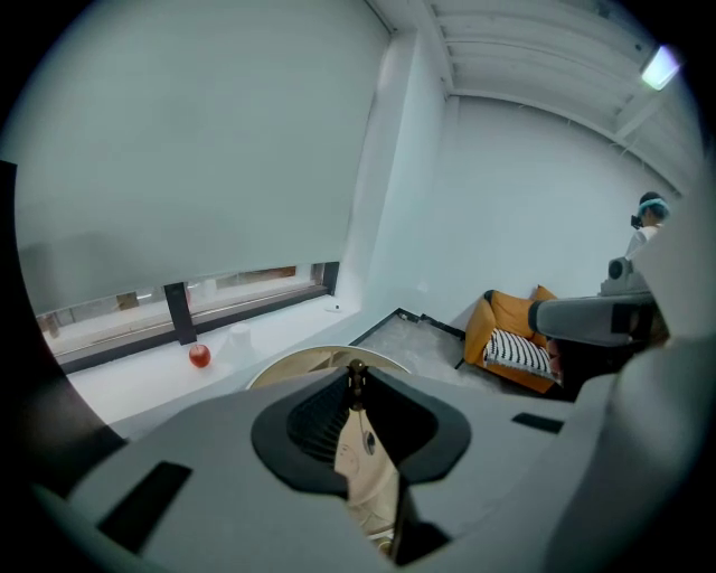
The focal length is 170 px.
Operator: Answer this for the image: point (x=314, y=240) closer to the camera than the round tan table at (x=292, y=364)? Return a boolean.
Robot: False
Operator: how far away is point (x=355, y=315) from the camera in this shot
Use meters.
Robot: 1.075 meters
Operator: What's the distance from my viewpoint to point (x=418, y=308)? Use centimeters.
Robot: 191.0 centimeters
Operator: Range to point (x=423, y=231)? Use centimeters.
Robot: 165.5 centimeters
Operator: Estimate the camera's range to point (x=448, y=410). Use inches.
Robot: 2.0 inches
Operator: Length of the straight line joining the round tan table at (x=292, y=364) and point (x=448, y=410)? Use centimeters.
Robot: 63.4 centimeters
